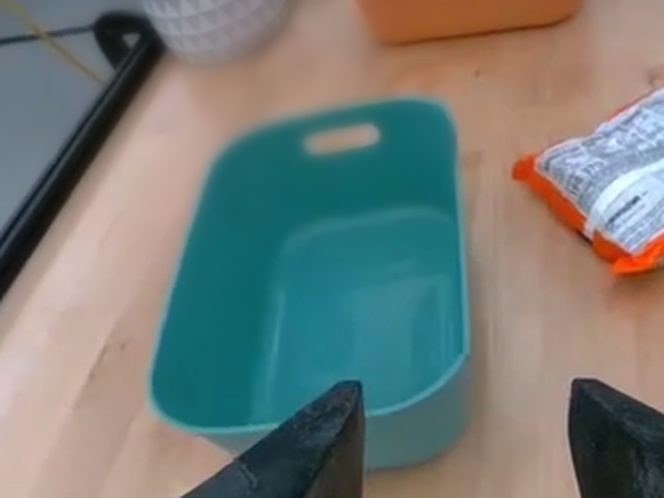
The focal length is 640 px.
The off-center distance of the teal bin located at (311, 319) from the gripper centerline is 7.1 centimetres left.
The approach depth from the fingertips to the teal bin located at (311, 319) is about 26.6 centimetres.
